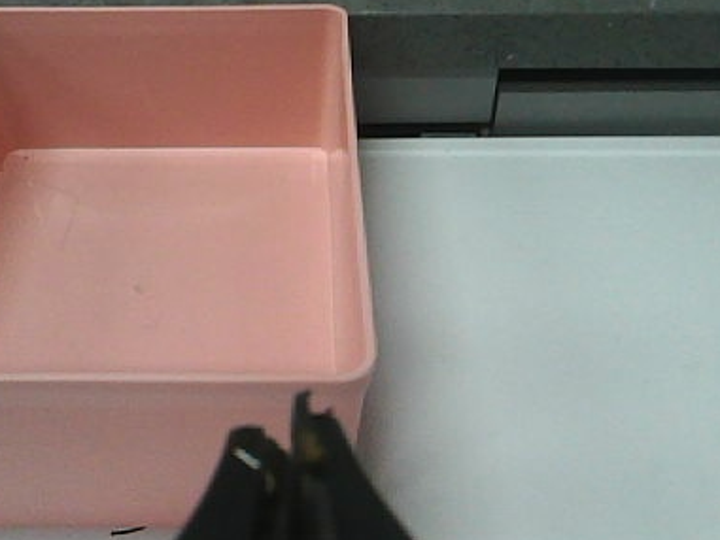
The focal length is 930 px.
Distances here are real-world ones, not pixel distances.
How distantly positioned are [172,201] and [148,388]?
26.7 cm

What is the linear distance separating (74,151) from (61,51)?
7.4 centimetres

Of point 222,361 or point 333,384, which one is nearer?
point 333,384

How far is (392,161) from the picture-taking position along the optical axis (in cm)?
62.8

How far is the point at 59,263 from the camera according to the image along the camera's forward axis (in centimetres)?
52.8

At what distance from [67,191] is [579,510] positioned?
36.0 cm

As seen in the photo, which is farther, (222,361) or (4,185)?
(4,185)

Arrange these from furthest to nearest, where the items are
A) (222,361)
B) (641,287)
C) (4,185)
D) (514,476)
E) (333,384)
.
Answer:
(4,185)
(641,287)
(222,361)
(514,476)
(333,384)

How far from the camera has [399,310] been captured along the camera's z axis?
0.515m

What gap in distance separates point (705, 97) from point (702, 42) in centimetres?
5.1

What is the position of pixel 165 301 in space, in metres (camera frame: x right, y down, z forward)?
(-0.107, 0.017, 0.507)

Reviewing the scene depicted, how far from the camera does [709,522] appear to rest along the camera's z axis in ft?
1.381

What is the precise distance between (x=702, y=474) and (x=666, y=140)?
28.9 cm

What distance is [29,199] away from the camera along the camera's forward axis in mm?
575

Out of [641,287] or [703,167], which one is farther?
[703,167]

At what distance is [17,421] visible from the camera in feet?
1.119

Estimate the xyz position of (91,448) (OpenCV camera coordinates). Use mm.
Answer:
(-104, 69, 356)

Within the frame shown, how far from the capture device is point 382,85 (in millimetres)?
639

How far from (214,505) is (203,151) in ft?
1.807

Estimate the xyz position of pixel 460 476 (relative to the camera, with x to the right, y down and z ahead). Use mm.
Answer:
(45, 93, 431)

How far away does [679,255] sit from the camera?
0.561 meters

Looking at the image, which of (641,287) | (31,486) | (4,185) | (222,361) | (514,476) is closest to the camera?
(31,486)

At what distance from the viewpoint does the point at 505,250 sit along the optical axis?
22.04 inches
